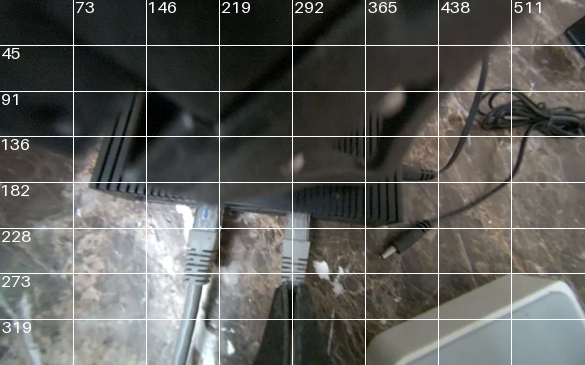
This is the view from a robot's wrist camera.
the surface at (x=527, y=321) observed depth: 0.095 m.
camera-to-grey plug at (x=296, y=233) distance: 0.095 m.
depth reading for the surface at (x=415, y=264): 0.118 m.
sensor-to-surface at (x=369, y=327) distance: 0.108 m.
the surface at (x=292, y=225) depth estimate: 0.095 m.
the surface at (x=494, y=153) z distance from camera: 0.140 m.
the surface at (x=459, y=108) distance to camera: 0.147 m.
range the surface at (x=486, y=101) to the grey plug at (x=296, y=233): 0.170 m.
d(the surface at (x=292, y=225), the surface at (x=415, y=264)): 0.079 m.
